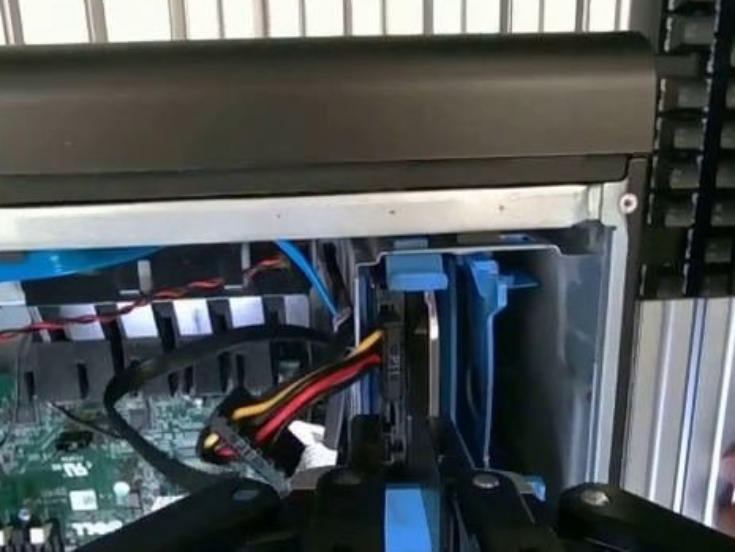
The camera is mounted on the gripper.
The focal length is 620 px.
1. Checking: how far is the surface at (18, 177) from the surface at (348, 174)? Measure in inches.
My estimate is 3.2 in.
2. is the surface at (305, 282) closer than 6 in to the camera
No
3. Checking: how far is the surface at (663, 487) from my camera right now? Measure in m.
Close to 0.399 m.
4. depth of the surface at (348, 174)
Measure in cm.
Depth: 15.4 cm.
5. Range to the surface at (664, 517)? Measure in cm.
About 9.9 cm.
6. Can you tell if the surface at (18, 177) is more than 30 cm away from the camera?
No
